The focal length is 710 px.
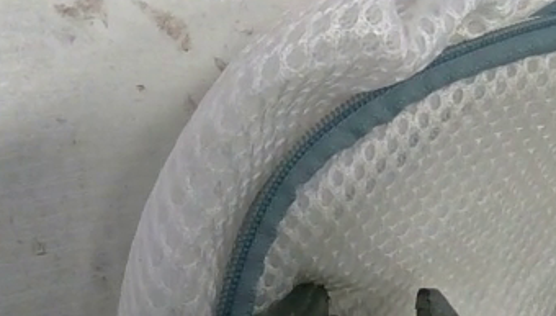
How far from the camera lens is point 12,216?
134 mm

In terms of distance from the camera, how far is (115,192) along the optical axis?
14.3 centimetres

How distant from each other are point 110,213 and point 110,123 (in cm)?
1.7

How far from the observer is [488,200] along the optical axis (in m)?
0.154

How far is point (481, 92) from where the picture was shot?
13.5cm

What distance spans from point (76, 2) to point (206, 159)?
3.8 centimetres

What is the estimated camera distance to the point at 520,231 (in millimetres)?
165

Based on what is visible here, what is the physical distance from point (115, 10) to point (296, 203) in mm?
50

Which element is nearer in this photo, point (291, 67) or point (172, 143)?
point (291, 67)

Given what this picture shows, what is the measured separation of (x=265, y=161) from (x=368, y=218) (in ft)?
0.081

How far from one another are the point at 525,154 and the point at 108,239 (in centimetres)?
8.9

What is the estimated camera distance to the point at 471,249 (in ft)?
0.525

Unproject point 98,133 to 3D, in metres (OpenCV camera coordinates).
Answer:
(-0.033, -0.004, 0.141)

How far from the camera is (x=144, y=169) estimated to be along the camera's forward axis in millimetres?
145

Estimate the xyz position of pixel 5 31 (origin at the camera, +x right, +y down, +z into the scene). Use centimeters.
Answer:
(-4.6, -2.1, 13.4)

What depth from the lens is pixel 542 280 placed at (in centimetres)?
17.7

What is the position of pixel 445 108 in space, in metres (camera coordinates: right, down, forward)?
(0.032, -0.009, 0.134)

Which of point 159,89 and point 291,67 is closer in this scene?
point 291,67

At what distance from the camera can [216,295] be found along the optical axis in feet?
0.439

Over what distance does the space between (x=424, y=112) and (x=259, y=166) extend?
1.28 inches
